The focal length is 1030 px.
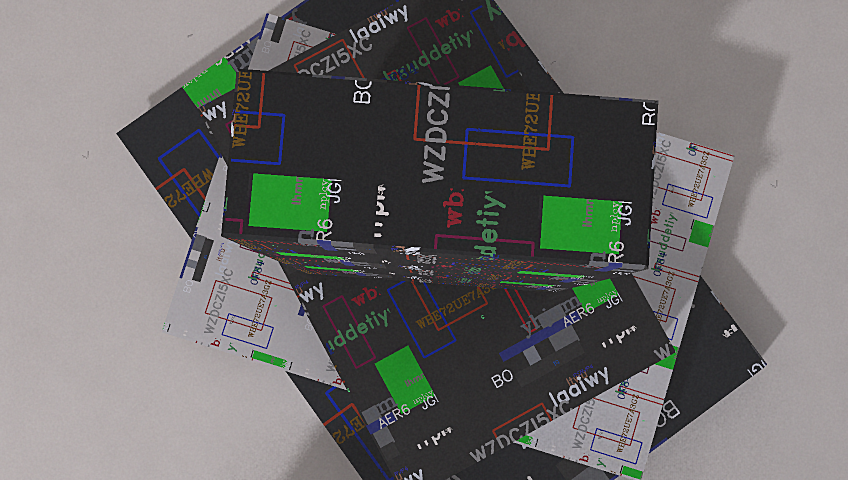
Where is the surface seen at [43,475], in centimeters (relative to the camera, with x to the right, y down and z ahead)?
(-16.7, 10.4, 45.4)

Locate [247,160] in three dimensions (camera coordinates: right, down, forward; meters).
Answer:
(-0.039, -0.018, 0.229)

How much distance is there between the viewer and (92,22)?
471mm

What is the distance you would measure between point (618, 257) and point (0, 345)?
1.082 ft

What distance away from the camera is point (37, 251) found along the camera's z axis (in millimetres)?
462

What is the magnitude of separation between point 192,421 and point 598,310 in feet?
0.615

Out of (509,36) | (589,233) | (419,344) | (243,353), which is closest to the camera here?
(589,233)

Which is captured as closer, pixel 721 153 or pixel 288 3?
pixel 721 153

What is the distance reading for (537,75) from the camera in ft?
1.489

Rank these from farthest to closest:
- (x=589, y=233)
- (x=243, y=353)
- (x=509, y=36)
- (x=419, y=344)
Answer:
(x=509, y=36) → (x=243, y=353) → (x=419, y=344) → (x=589, y=233)

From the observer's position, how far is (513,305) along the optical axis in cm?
39.5

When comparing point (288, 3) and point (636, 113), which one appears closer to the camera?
point (636, 113)

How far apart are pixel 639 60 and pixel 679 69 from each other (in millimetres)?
19

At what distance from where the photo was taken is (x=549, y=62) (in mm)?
470

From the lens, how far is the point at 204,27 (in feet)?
1.545

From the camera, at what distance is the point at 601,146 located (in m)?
0.230

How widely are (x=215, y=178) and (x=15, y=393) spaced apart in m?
0.137

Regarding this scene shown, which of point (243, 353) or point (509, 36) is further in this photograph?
point (509, 36)

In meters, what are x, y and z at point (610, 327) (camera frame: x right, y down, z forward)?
(0.071, 0.033, 0.395)

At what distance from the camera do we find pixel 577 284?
1.048 feet

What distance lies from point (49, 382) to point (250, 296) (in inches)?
4.29

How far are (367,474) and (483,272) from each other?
177 millimetres

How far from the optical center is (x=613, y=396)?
419 millimetres
